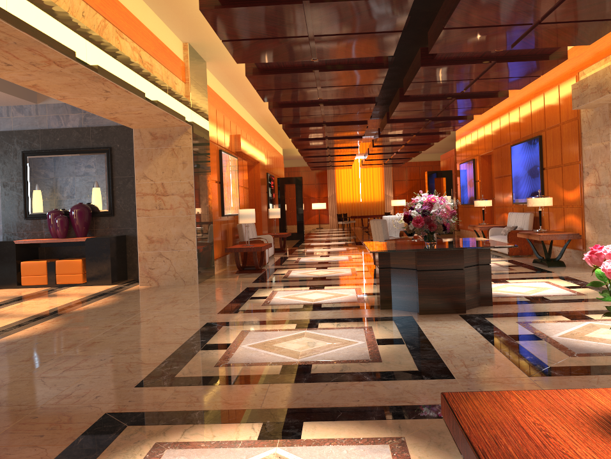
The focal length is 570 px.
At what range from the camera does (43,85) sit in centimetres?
635

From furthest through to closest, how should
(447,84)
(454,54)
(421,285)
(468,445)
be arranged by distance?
(447,84)
(454,54)
(421,285)
(468,445)

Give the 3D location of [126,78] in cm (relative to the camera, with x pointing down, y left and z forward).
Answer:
(-180, 214, 671)

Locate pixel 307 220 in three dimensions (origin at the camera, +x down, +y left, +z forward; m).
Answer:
(-0.54, -0.10, 34.06)

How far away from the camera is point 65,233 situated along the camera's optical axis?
34.7 feet

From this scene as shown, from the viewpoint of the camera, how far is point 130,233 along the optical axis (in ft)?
36.0

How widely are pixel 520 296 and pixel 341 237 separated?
16.0m

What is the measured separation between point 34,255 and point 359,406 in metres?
9.25

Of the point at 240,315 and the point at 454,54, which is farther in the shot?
the point at 454,54

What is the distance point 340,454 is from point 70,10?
16.1 feet

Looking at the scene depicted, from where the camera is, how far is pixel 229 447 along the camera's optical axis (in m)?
3.03

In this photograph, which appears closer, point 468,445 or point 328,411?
point 468,445

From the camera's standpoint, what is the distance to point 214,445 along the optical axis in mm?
3052

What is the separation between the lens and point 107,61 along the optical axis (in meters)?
6.17

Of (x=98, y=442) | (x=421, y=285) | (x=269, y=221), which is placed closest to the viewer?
(x=98, y=442)

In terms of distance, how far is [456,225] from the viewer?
24150 mm

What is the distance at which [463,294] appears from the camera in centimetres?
630

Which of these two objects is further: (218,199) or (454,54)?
(218,199)

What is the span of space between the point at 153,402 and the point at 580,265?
28.7ft

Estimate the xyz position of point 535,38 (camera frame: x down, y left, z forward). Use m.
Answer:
(-2.43, -2.94, 7.13)

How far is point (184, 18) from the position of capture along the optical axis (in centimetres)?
850

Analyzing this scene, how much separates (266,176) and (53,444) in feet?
57.2

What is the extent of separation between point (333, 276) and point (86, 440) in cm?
722
